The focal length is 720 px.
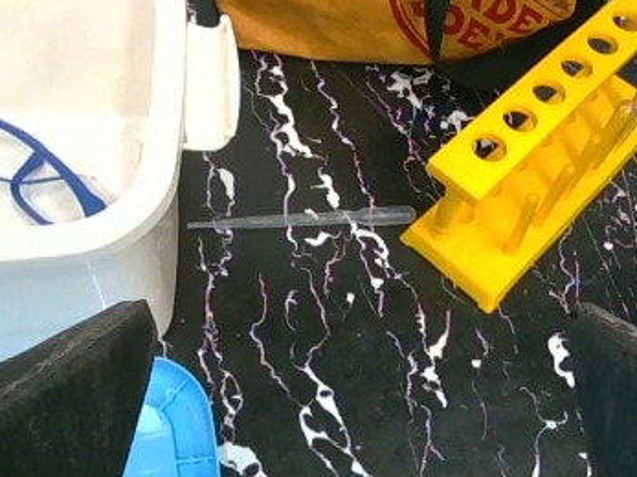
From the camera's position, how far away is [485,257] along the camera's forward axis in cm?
47.0

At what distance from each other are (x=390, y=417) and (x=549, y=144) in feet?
0.77

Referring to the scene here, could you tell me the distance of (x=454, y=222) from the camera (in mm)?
463

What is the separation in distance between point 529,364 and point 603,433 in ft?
1.11

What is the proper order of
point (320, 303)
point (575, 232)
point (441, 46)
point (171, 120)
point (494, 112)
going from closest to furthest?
point (171, 120), point (494, 112), point (320, 303), point (575, 232), point (441, 46)

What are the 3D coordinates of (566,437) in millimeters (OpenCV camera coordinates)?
(151, 121, 427)

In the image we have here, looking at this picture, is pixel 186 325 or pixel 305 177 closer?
pixel 186 325

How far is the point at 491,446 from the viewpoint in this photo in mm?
423

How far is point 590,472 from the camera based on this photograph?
417 mm

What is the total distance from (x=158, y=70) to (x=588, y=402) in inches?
9.91

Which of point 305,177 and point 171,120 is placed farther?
point 305,177

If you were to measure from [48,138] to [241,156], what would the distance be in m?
0.14

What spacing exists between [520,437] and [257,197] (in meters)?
0.23

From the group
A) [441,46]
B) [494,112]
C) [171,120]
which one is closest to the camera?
[171,120]

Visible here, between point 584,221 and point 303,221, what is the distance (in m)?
0.20

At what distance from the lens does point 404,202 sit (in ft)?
1.66

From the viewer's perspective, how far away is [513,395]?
0.44 m

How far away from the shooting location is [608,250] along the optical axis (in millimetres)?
493

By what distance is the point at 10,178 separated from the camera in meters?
0.47

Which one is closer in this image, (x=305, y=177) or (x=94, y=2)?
(x=94, y=2)

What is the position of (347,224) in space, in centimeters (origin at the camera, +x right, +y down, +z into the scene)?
(2.1, -1.0, 49.4)

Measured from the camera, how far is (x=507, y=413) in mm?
433

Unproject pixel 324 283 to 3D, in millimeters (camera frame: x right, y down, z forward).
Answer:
(4, 29, 472)
